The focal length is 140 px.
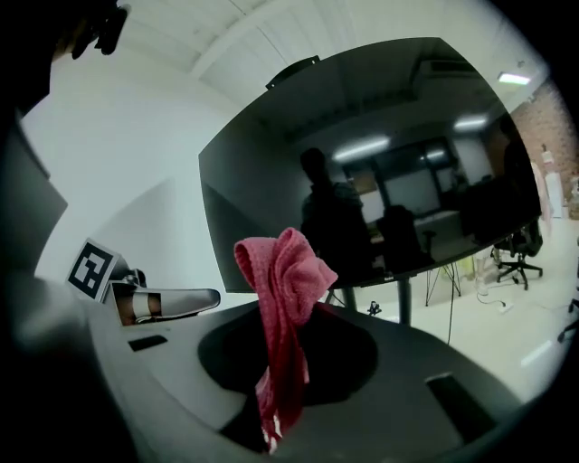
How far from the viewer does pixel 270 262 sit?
0.087m

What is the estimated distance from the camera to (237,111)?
1.188 metres

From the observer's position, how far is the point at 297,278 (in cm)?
8.3

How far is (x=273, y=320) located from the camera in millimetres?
75

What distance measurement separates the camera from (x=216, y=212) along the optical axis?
1.673 feet

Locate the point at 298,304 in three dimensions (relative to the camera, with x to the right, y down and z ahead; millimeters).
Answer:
(5, 45, 79)

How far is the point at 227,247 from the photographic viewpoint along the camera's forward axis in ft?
1.614

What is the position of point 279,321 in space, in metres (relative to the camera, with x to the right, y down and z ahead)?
(-0.008, 0.056, 0.076)

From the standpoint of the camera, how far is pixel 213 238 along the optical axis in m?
0.528

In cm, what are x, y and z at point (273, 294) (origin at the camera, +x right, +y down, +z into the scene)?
(-1.1, 3.9, 8.0)

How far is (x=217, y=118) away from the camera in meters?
0.926

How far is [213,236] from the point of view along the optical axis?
0.530 m
